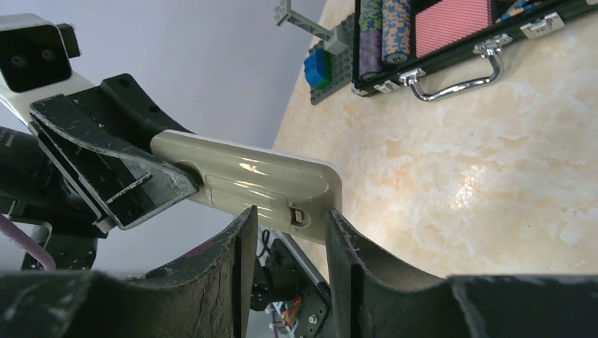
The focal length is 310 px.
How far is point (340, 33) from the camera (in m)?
0.530
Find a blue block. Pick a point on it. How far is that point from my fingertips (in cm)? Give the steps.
Where the fingertips would meet: at (290, 213), depth ≈ 14.9 cm
Blue block: at (316, 63), depth ≈ 54.4 cm
Ahead = object depth - fingertip depth = 54.4 - 14.9 = 39.5 cm
Right of the fingertips ≈ 3.6 cm
Down from the fingertips ≈ -21.2 cm
Distance = √(ahead² + right² + down²) = √(39.5² + 3.6² + (-21.2)²) = 45.0 cm
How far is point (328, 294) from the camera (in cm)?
49.8
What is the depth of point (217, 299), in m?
0.070
